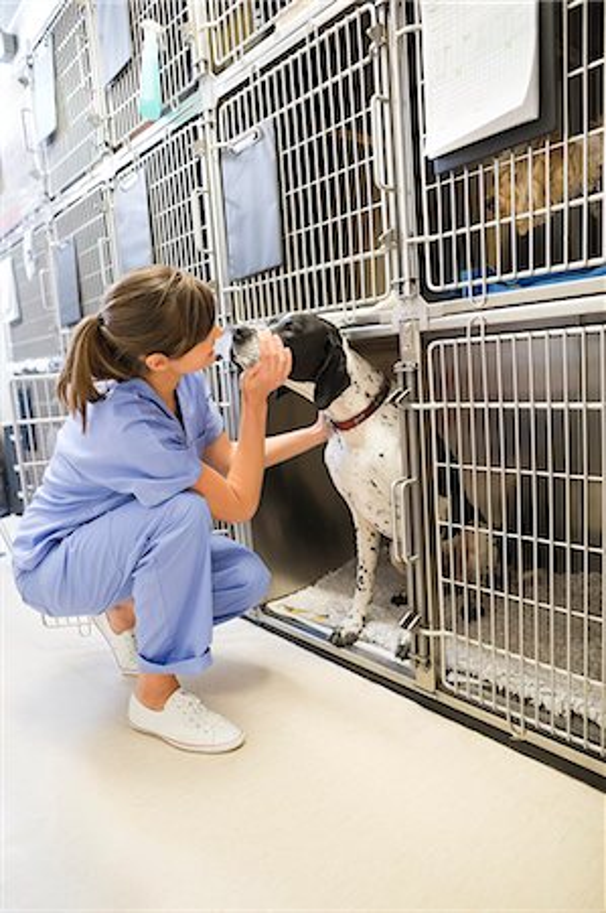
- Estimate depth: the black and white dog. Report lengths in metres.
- 2.07 metres
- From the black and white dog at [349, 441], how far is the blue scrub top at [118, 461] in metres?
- 0.54 metres
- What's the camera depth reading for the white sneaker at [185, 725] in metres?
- 1.82 metres
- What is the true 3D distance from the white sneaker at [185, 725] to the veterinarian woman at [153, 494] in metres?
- 0.46 metres
